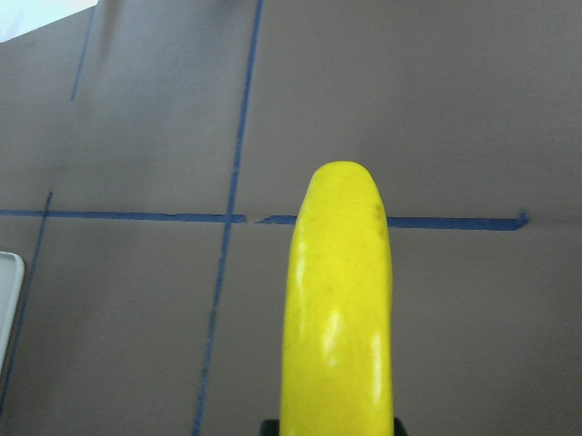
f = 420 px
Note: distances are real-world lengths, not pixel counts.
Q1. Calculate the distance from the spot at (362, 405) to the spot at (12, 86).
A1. around 103.2 cm

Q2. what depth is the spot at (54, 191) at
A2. around 70.8 cm

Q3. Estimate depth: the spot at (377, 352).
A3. around 12.9 cm

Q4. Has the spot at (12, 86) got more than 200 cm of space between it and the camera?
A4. no

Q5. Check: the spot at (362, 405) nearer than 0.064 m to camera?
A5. no

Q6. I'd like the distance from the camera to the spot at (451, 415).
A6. around 33.6 cm

